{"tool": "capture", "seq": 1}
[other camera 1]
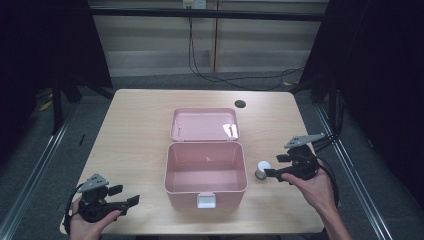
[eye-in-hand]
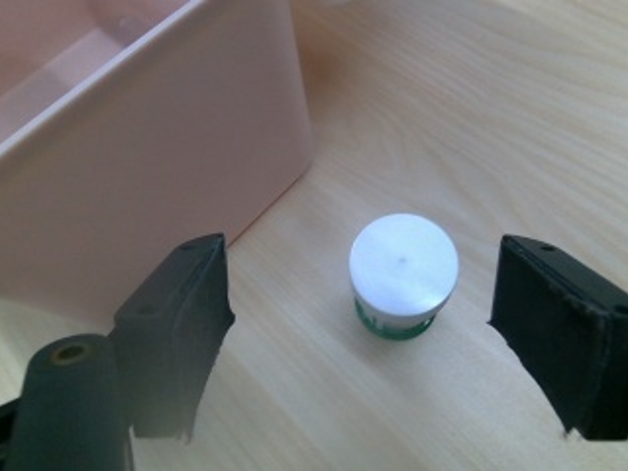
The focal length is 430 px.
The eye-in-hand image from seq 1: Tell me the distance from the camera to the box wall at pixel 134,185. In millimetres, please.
145 mm.
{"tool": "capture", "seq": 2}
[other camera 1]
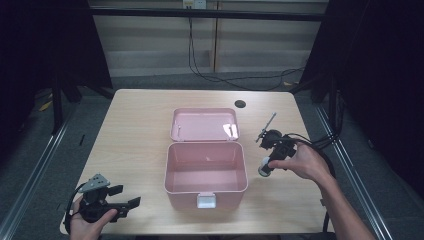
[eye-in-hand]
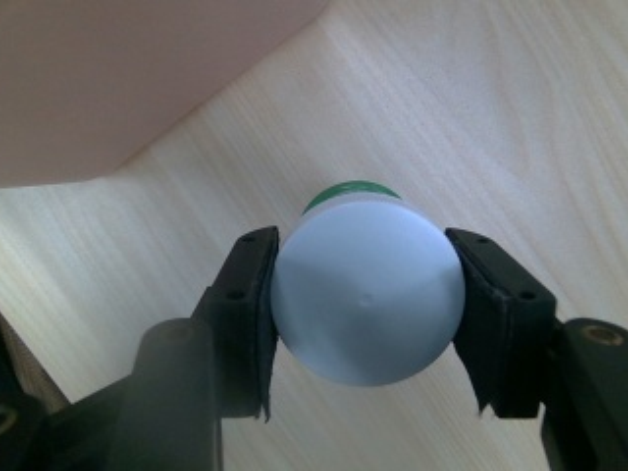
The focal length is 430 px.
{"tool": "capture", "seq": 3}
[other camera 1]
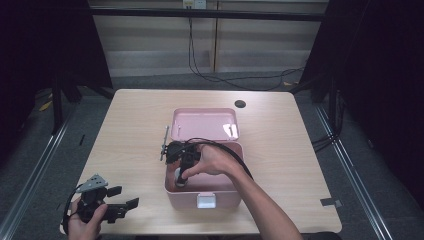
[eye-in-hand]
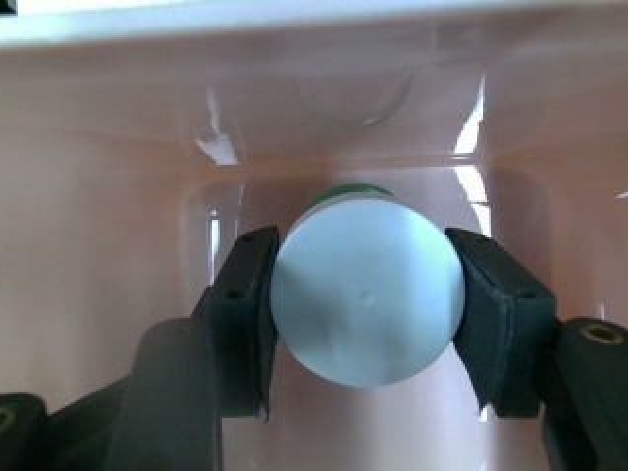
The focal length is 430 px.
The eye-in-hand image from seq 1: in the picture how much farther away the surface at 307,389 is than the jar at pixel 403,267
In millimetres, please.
39 mm.
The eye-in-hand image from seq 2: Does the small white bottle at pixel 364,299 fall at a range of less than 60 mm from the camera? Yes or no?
No.
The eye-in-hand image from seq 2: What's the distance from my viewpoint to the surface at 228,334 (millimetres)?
72 mm.
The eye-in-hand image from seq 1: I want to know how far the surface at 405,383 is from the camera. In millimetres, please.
190 mm.
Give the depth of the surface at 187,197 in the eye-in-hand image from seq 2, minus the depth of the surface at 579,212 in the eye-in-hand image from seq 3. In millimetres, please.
40 mm.
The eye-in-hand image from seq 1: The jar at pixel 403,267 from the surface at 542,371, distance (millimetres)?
75 mm.
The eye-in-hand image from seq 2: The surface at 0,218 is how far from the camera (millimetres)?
199 mm.
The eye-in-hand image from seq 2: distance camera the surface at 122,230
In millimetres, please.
197 mm.
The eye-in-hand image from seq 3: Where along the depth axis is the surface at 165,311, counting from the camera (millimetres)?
168 mm.
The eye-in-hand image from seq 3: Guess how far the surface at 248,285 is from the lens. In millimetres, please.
76 mm.
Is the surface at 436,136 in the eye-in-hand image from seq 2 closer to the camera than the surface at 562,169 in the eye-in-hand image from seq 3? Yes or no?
No.
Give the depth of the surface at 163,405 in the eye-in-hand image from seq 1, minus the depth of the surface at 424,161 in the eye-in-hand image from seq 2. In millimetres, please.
-112 mm.
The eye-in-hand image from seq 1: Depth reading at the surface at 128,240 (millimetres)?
160 mm.
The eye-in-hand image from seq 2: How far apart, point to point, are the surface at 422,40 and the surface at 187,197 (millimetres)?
121 mm.
